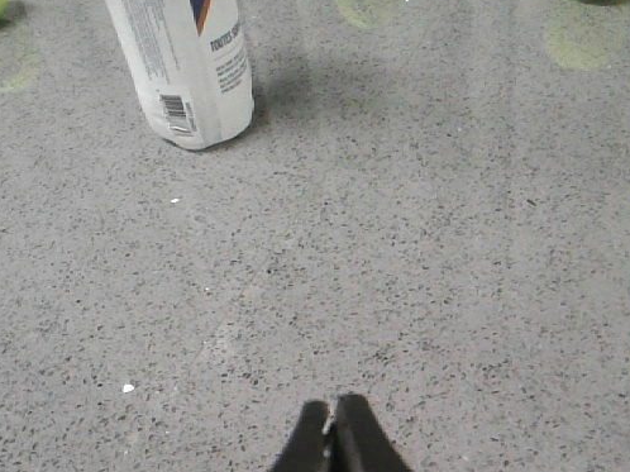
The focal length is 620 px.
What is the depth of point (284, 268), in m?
0.334
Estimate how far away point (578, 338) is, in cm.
28.8
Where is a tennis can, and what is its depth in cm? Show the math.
Position in the image: (186, 62)
Edges: (130, 72), (247, 51)
Apparent span = sqrt((247 - 130)**2 + (72 - 51)**2) = 119 px
True span ~ 7.2 cm
Distance from the camera = focal length * true span / apparent span = 620 * 7.2 / 119 = 37.5 cm
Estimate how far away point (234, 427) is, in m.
0.272
